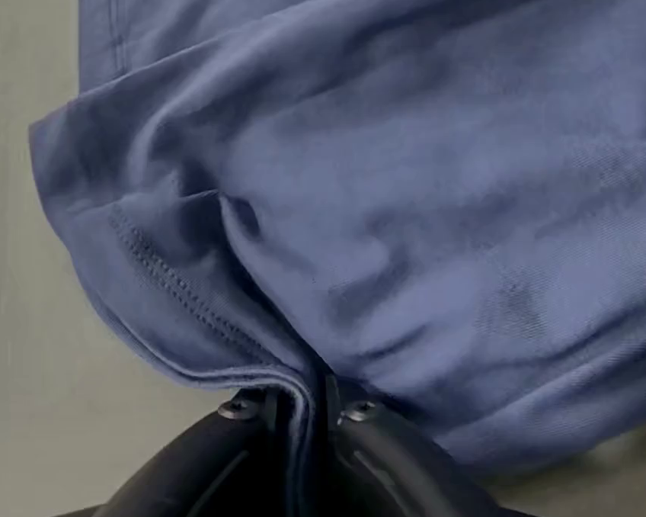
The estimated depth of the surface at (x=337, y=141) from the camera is 10.6 centimetres.
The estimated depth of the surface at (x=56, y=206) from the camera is 11.7 centimetres.
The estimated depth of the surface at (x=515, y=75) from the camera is 10.0 centimetres.
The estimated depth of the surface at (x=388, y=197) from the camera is 9.9 centimetres.
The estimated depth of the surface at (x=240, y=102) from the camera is 11.1 centimetres.
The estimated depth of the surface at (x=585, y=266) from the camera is 8.8 centimetres.
